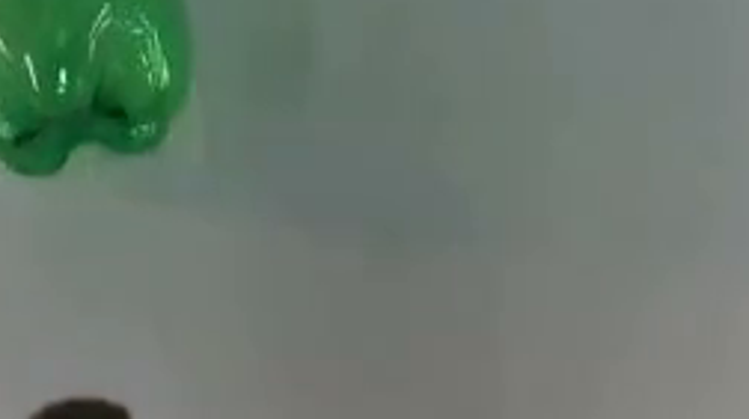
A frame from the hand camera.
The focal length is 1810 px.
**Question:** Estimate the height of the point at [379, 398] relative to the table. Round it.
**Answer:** About 0 cm

